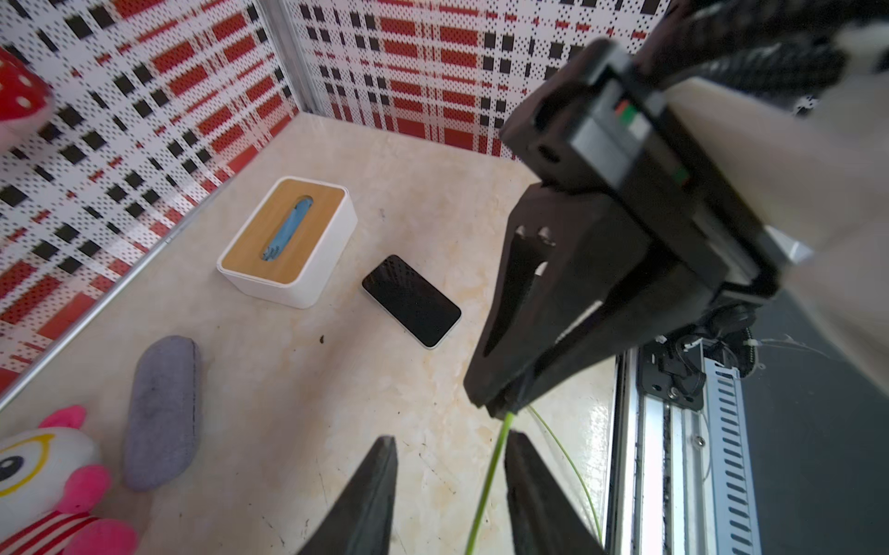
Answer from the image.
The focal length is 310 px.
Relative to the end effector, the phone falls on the left.
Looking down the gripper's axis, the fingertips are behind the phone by 32 centimeters.
